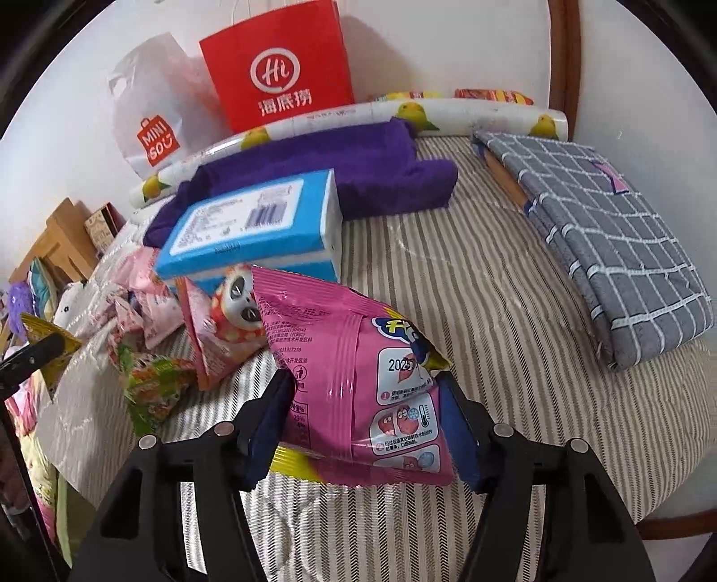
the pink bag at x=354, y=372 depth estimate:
9.3 centimetres
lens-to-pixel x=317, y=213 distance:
17.5 centimetres
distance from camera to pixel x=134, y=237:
35.3 centimetres
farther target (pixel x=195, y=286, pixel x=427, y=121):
pixel x=427, y=121
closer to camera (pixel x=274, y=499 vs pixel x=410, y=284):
pixel x=274, y=499
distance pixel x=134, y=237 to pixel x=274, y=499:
48.3 centimetres
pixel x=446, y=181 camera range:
22.8 centimetres
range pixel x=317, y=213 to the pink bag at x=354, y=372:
12.1 centimetres
